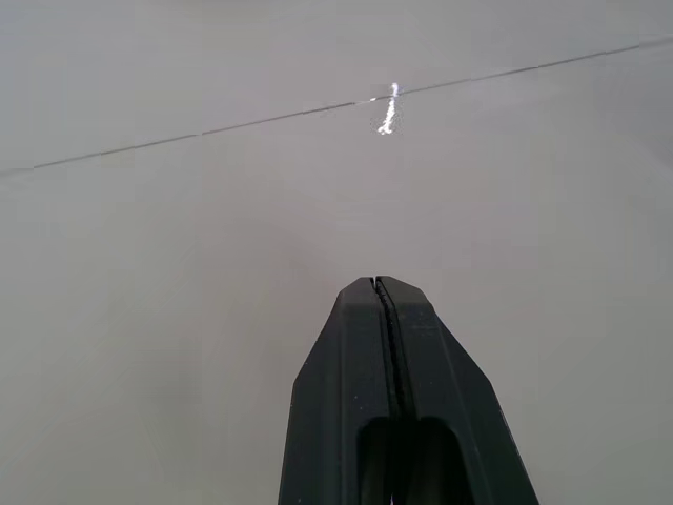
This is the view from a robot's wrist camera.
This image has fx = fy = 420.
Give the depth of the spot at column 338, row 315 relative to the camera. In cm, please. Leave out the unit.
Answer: 7.4
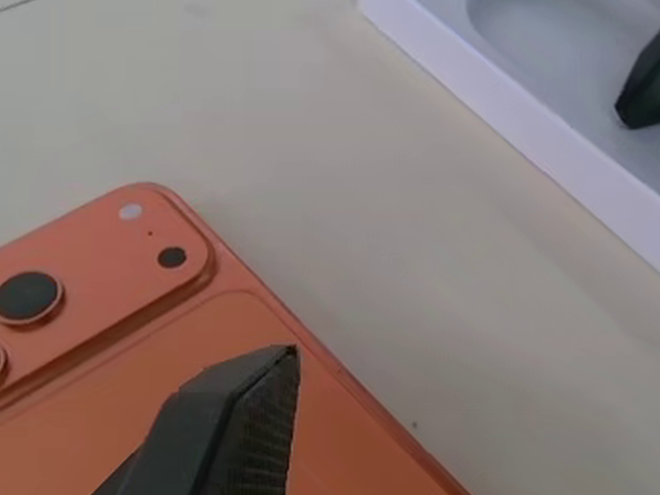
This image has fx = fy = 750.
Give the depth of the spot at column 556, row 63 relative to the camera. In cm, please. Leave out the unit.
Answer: 24.7
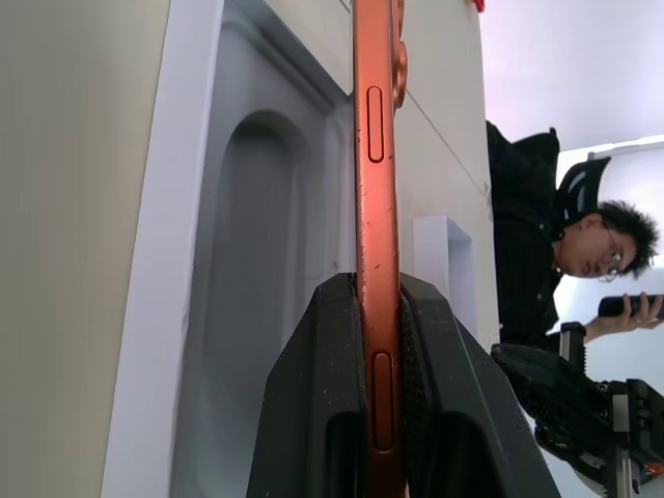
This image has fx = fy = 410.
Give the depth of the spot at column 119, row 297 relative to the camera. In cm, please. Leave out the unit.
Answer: 10.7
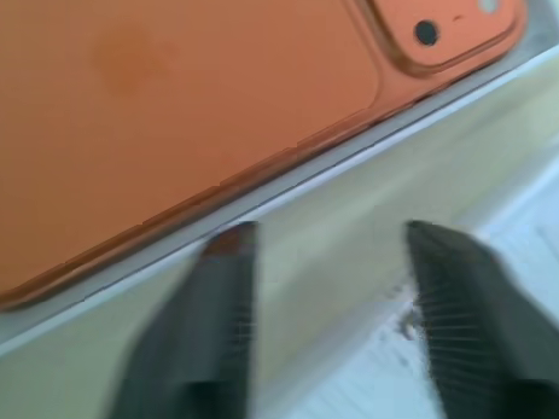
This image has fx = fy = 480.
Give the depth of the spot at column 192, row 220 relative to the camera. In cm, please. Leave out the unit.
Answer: 11.8
